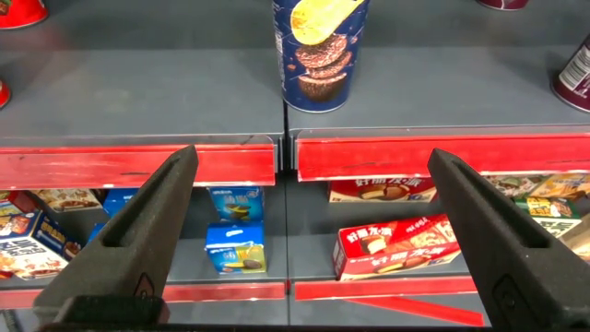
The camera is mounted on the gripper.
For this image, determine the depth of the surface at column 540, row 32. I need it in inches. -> Approximately 14.3 in.
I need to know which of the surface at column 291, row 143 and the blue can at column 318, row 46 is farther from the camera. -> The surface at column 291, row 143.
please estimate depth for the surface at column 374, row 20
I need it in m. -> Approximately 0.379 m.
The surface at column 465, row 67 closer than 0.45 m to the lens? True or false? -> True.
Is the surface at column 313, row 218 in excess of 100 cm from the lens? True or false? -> False.
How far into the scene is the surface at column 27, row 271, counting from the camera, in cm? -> Approximately 52.9 cm.
